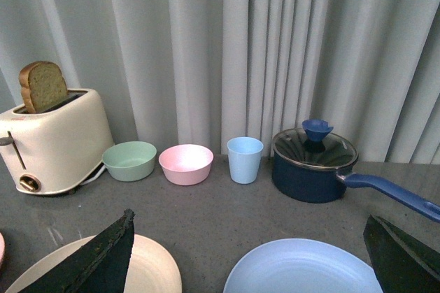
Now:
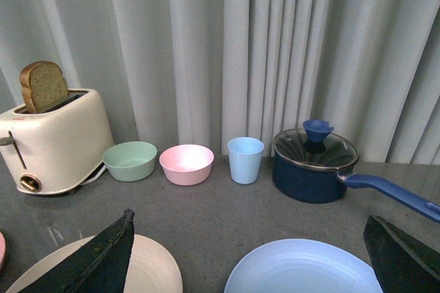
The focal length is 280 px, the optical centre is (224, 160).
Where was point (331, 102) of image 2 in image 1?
[330, 102]
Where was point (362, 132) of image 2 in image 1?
[362, 132]
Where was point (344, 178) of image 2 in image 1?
[343, 178]
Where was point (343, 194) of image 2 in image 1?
[343, 193]
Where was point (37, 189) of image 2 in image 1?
[36, 189]
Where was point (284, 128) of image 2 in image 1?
[283, 128]
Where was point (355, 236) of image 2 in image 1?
[355, 236]
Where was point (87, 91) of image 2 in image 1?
[86, 91]
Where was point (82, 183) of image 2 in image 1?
[81, 183]
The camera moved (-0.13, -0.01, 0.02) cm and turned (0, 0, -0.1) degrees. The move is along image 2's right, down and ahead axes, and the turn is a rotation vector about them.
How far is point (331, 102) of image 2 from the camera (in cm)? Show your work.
In image 1: (330, 102)
Lens distortion: small
Corrected for the turn = (330, 102) rotated by (0, 0, 0.1) degrees = (330, 102)
Parallax in x = 330 − 331 = -1 px, too small to triangulate
Depth ≈ 64.1 cm
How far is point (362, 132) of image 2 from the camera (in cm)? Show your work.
In image 1: (362, 132)
Lens distortion: small
Corrected for the turn = (362, 132) rotated by (0, 0, 0.1) degrees = (362, 132)
Parallax in x = 362 − 362 = 0 px, too small to triangulate
Depth ≈ 68.3 cm
